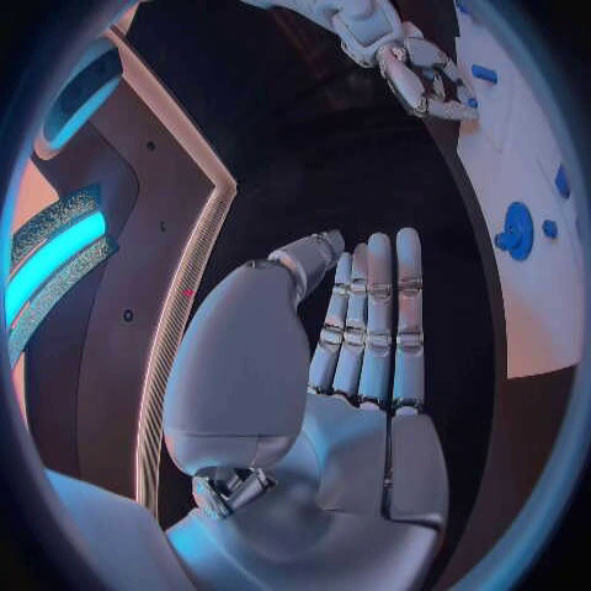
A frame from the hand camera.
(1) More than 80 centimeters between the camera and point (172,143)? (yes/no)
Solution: Yes.
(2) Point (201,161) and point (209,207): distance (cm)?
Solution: About 43.0 centimeters apart.
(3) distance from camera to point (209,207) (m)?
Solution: It's 1.410 meters away.
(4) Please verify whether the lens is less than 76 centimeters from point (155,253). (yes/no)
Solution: No.
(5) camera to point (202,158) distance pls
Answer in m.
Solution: The camera is 1.330 meters from point (202,158).
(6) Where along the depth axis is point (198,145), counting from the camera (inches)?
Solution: Around 50.5 inches.
